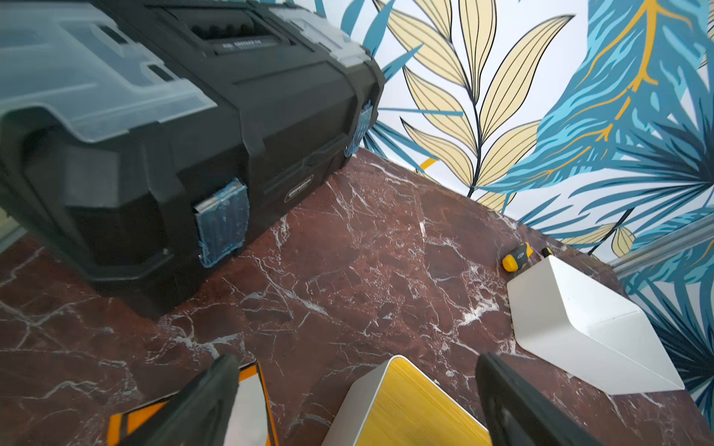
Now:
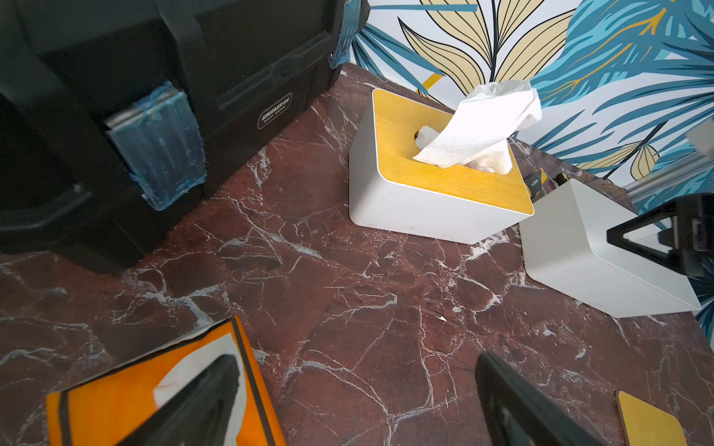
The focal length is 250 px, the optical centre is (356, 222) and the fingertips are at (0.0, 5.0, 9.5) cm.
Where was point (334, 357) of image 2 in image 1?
[334, 412]
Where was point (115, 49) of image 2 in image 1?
[213, 163]
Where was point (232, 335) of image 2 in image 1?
[257, 377]
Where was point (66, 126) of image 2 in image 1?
[176, 213]
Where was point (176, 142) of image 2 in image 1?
[233, 218]
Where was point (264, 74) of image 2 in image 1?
[297, 166]
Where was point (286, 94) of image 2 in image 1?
[309, 176]
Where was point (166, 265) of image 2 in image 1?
[196, 313]
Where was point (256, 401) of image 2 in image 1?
[271, 441]
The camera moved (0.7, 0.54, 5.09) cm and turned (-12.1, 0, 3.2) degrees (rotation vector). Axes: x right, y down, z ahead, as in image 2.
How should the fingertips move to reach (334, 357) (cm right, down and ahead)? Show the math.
Match in image 1: (334, 412)
Lens distortion: small, but non-square pixels can throw off triangulation
Depth by eye: about 24.2 cm
Right of the camera: about -2.1 cm
Down from the camera: about 12.3 cm
Offset = (right, down, depth) - fingertips = (-2.1, 12.3, 24.2) - (0.0, 5.0, 9.5) = (-2.1, 7.3, 14.7) cm
Between the fingers? no
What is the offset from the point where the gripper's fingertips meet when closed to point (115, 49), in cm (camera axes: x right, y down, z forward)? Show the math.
Match in image 1: (213, 163)
Lens distortion: small
Without the rotation = (213, 163) rotated by (12.1, 0, -3.2) degrees = (198, 112)
Disparity in x = 198 - 115 = 83 px
Pixels from centre = 198 - 356 = -158 px
Depth = (focal length * move right - pixels from centre * move ahead) / disparity = (250 * 0.7 - (-158) * 5.09) / 83 = (175 - (-804.22)) / 83 = 979.22 / 83 = 11.8 cm
Right of the camera: about -11.4 cm
Down from the camera: about -7.7 cm
Offset = (right, down, depth) - fingertips = (-11.4, -7.7, 11.8) - (0.0, 5.0, 9.5) = (-11.4, -12.7, 2.3) cm
Between the fingers? no
